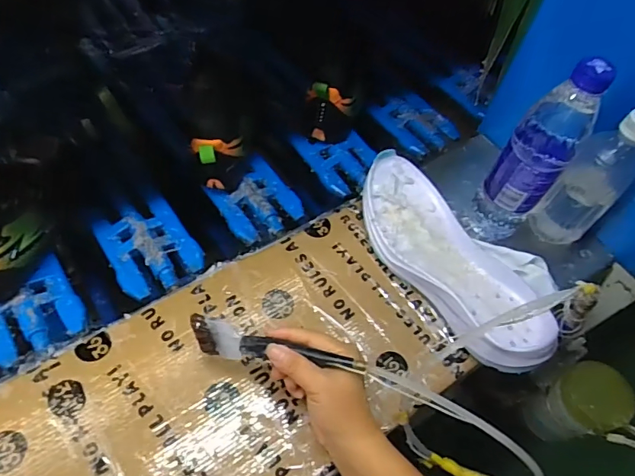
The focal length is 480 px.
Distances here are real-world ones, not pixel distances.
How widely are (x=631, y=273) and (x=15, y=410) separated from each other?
27.08 inches

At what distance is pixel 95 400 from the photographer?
429mm

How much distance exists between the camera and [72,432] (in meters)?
0.412

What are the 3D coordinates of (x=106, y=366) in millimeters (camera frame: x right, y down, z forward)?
(-199, 122, 446)

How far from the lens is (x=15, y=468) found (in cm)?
39.4

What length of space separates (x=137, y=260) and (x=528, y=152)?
1.431ft

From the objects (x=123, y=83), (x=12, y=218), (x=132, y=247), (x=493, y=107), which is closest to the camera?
(x=12, y=218)

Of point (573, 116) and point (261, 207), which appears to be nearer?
point (573, 116)

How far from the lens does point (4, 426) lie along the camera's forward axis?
1.345 ft

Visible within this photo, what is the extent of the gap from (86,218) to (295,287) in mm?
267

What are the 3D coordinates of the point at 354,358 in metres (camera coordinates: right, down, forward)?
(0.031, 0.101, 0.395)

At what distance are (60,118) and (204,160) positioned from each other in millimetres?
299

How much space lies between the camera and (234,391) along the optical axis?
0.443 metres

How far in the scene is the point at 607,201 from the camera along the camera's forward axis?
0.513 m

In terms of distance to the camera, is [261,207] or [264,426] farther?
[261,207]

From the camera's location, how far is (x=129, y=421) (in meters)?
0.422

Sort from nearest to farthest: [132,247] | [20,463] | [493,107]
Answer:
[20,463], [132,247], [493,107]

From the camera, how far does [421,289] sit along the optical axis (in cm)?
50.6

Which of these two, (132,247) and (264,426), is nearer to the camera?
(264,426)

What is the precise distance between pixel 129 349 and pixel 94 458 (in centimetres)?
9.9

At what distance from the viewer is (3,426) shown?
0.410 meters

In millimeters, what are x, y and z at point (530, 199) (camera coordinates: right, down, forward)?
(230, -41, 510)

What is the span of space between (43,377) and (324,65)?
0.675 metres
